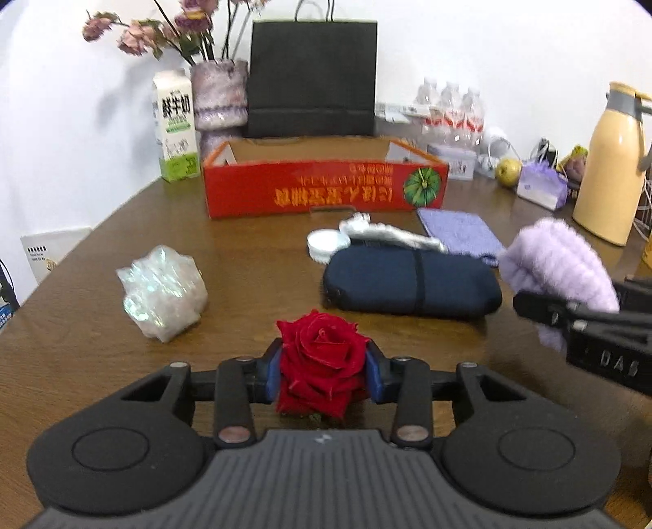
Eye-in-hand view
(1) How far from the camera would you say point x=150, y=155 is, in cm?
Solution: approximately 64.9 centimetres
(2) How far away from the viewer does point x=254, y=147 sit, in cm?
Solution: approximately 52.5 centimetres
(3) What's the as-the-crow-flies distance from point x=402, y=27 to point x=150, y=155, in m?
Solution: approximately 0.700 metres
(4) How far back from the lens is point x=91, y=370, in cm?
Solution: approximately 15.7 centimetres
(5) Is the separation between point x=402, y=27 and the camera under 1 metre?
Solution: yes
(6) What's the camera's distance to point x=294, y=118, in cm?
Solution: approximately 54.4 centimetres
